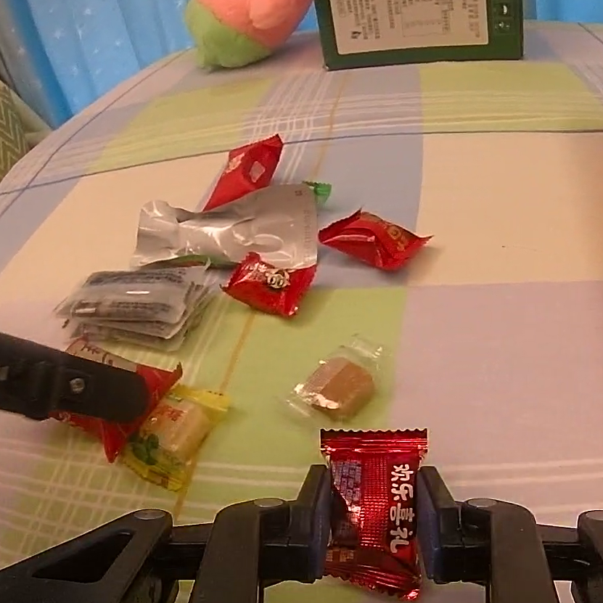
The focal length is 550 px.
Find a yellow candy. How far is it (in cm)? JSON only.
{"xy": [175, 429], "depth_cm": 19.7}
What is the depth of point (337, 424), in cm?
20.5
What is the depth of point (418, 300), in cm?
25.0
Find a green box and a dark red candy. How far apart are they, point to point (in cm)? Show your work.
Green box: at (418, 11), depth ≈ 46.1 cm
Dark red candy: at (376, 512), depth ≈ 13.8 cm
Difference across the image ≈ 37.8 cm
Depth difference = 46.1 − 13.8 = 32.3 cm
Distance = √(difference across the image² + depth difference²) = √(37.8² + 32.3²) = 49.7 cm
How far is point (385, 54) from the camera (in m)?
0.49
